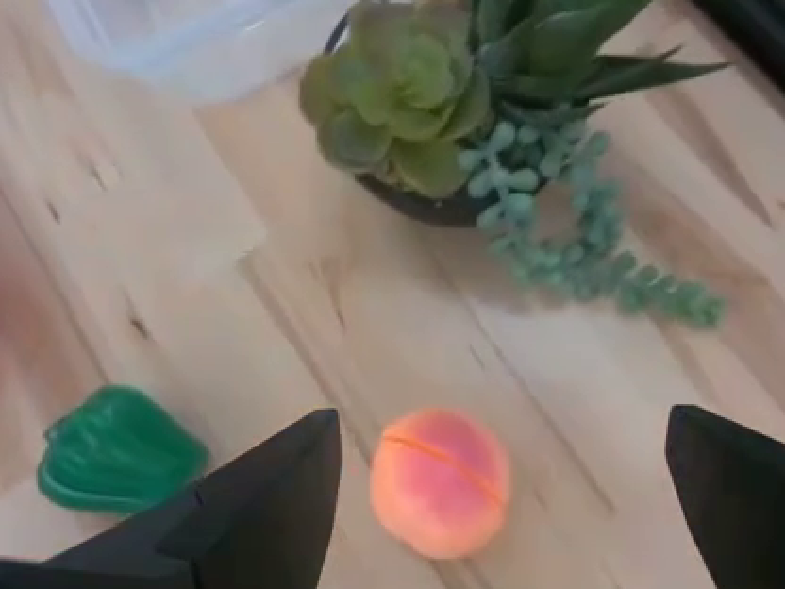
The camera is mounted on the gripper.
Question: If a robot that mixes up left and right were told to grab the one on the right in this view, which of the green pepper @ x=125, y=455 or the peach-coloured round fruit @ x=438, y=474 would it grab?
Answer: The green pepper

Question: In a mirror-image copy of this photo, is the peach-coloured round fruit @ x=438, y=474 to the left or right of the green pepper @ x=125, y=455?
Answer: Left

